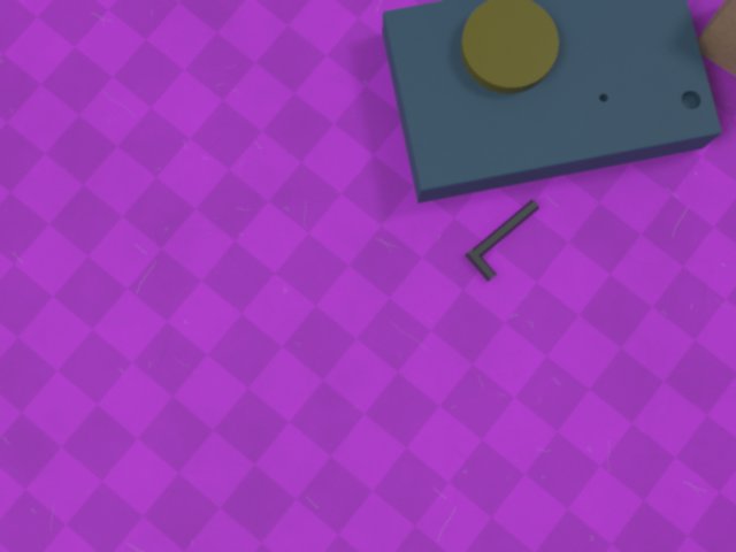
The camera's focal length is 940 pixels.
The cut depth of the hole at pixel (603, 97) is 0.5 centimetres.
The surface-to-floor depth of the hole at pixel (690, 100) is 0.6 centimetres.
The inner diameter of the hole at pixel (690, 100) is 0.9 centimetres.
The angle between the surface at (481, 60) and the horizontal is 0°.
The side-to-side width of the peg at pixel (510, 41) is 4.3 centimetres.
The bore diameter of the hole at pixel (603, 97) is 0.4 centimetres.
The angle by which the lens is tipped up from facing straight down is 9°.
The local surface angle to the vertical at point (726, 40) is 0°.
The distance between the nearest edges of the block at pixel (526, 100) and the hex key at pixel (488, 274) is 0.9 centimetres.
